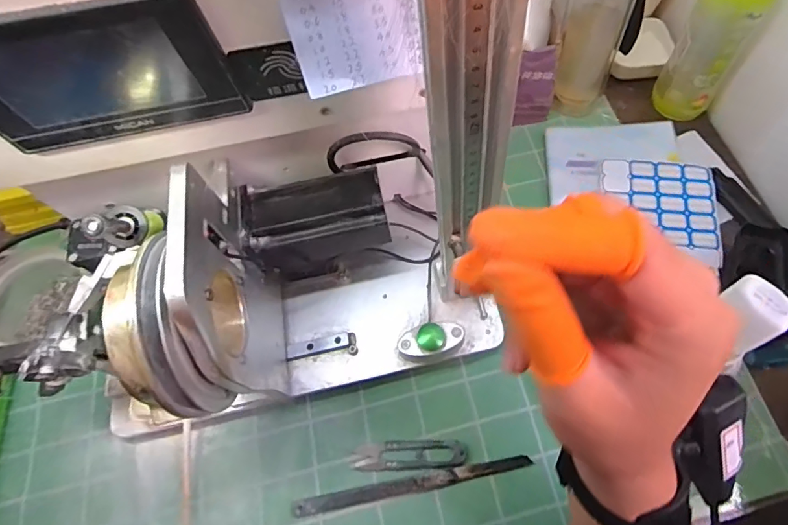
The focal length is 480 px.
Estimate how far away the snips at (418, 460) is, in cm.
40.9
